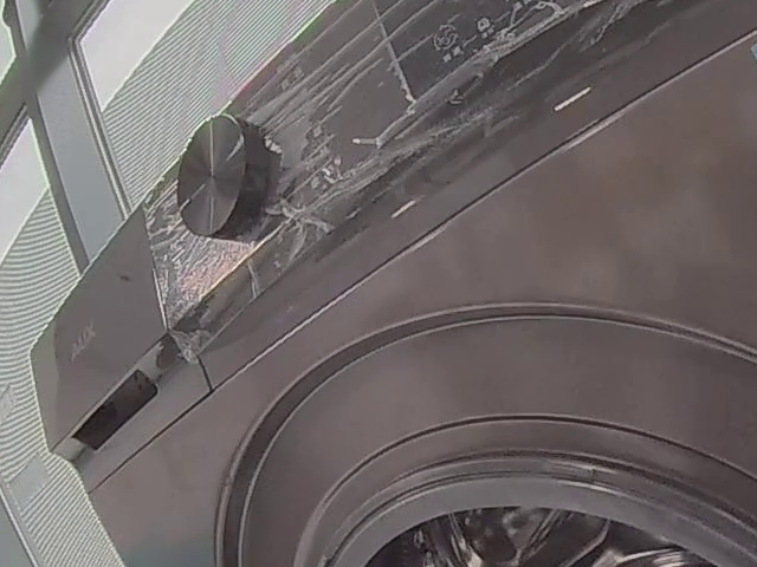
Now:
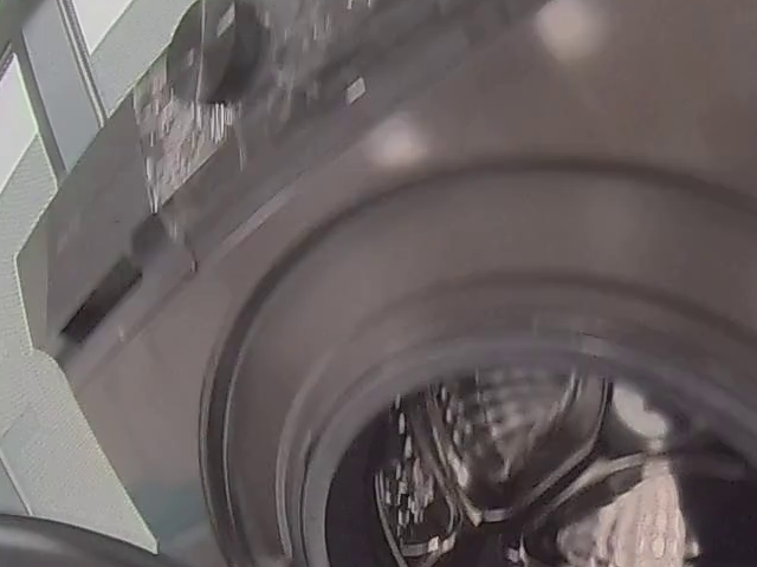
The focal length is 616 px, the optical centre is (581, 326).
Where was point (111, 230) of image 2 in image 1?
[124, 345]
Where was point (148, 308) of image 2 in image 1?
[161, 422]
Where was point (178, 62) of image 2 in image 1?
[188, 187]
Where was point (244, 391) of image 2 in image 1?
[257, 507]
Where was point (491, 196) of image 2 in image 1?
[499, 341]
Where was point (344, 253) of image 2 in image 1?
[355, 386]
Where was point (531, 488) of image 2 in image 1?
out of view
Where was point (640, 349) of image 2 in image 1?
[647, 494]
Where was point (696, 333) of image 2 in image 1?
[703, 476]
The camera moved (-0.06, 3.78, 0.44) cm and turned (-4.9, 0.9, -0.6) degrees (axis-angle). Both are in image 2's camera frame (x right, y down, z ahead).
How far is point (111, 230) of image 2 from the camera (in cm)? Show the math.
Same point in image 1: (124, 345)
Lens distortion: too large to triangulate
Depth by eye ≈ 30.3 cm
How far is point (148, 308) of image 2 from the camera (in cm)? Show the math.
Same point in image 1: (161, 422)
Lens distortion: too large to triangulate
Depth by eye ≈ 31.8 cm
